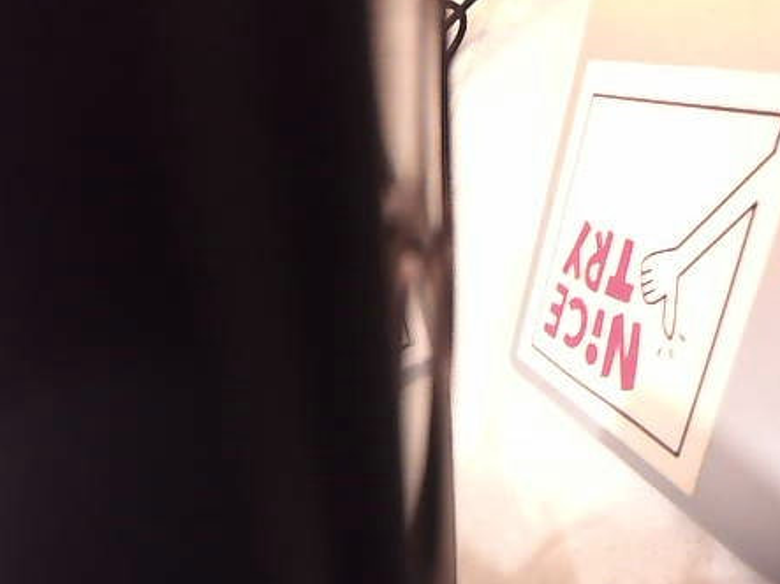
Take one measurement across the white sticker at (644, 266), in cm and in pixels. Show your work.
Actual size ≈ 9.1 cm
Edge pixels: (596, 425), (706, 68)
Apparent size = √((706 - 596)² + (425 - 68)²) = 374 px
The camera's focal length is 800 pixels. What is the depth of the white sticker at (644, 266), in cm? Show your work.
Distance = focal length × actual size / apparent size = 800 × 9.1 / 374 = 19.5 cm
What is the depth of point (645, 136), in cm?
20.2
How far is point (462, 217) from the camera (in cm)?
35.7
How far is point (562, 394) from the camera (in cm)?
22.9
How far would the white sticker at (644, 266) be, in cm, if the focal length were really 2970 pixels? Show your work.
Distance = focal length × actual size / apparent size = 2970 × 9.1 / 374 = 72.3 cm
